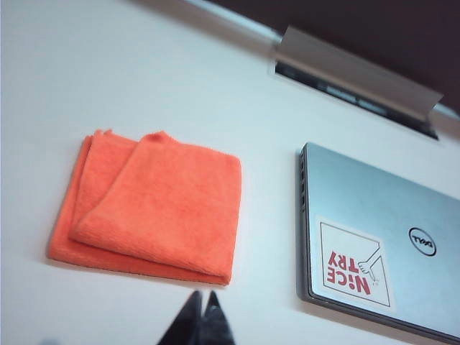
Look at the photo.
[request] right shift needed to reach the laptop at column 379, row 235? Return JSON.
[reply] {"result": true}
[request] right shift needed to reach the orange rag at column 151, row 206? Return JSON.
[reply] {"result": false}
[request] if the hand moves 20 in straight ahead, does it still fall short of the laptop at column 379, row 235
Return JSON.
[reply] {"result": false}
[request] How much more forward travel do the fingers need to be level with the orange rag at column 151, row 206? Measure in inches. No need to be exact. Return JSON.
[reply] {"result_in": 8}
